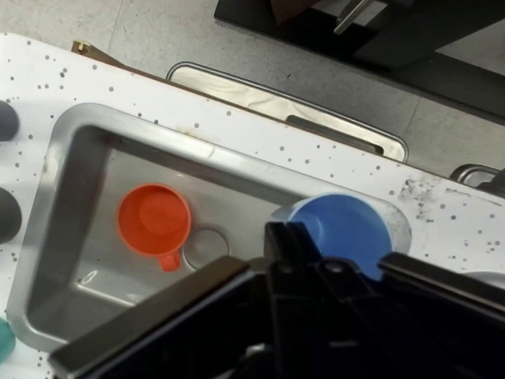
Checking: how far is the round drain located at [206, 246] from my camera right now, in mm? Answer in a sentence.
I'd say 365 millimeters.
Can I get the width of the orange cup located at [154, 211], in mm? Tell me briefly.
59 millimeters
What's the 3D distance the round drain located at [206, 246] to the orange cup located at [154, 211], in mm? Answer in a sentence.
I'd say 56 millimeters.
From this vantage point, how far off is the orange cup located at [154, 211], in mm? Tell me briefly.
Roughly 358 millimeters.
